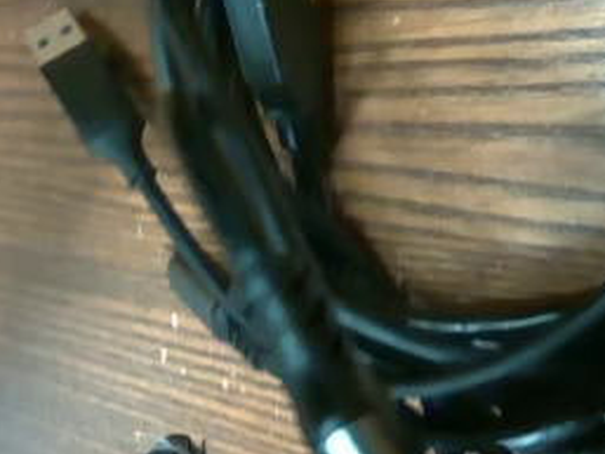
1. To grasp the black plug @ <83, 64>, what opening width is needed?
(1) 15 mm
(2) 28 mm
(1)
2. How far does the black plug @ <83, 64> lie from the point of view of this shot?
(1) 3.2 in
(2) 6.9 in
(2)
